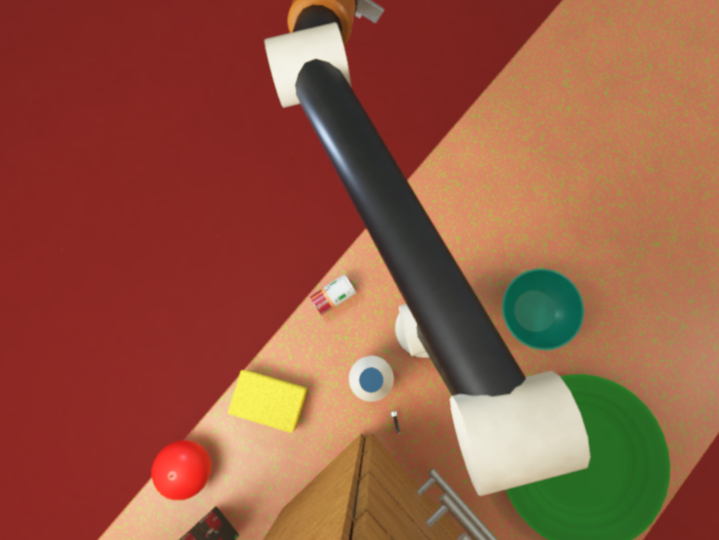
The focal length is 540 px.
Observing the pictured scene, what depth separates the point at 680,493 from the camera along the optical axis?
152.2cm

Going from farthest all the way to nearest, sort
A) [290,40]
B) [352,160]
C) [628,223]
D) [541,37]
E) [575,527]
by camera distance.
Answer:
[541,37] > [628,223] > [575,527] > [290,40] > [352,160]

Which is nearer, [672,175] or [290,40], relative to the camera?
[290,40]

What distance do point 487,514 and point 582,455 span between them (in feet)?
1.60

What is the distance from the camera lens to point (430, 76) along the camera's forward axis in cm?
174.4

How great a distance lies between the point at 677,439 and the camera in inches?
29.88

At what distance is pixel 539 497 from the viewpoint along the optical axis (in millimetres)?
745

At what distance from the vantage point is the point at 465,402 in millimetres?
341

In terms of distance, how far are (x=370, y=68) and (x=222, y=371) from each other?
3.520ft

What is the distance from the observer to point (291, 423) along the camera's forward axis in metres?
0.74

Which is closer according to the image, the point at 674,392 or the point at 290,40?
the point at 290,40

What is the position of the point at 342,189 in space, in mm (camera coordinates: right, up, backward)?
(-53, 254, -1693)

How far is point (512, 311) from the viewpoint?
787 mm

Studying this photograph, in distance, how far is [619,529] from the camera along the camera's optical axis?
72.8 centimetres

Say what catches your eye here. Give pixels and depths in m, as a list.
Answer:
- bowl (542, 309): 0.790 m
- sponge (268, 400): 0.749 m
- battery (333, 295): 0.774 m
- plate (611, 477): 0.750 m

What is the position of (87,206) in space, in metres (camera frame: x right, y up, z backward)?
(-0.864, 0.202, -1.711)

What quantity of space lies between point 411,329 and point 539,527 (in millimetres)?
346

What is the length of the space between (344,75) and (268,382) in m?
0.44
